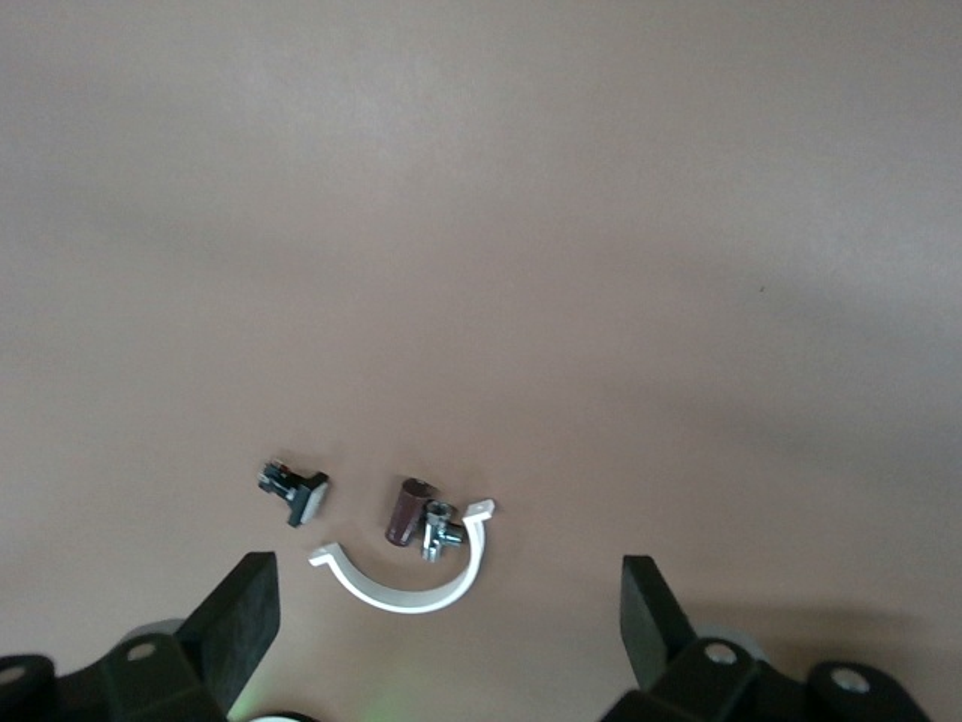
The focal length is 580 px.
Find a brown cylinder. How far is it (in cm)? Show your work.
Location: (415, 492)
Endpoints: (392, 541), (421, 482)
Size in pixels = sqrt((421 - 392)**2 + (541 - 482)**2) = 66 px
Real size ~ 6.4 cm
Depth = focal length * real size / size in pixels = 580 * 6.4 / 66 = 56.2 cm
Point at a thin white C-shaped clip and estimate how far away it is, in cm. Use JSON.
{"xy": [393, 600], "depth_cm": 59.9}
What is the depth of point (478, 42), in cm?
44.6
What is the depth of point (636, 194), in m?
0.464
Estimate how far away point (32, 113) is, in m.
0.508
